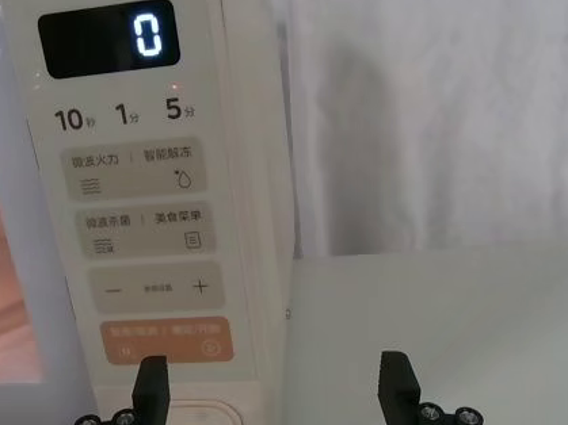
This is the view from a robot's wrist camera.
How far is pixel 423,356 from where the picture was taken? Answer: 359 millimetres
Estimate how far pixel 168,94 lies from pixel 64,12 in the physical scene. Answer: 48 millimetres
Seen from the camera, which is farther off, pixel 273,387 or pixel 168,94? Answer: Pixel 273,387
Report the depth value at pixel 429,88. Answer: 526 millimetres
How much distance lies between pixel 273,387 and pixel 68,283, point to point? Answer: 112 millimetres
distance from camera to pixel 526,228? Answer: 565 millimetres
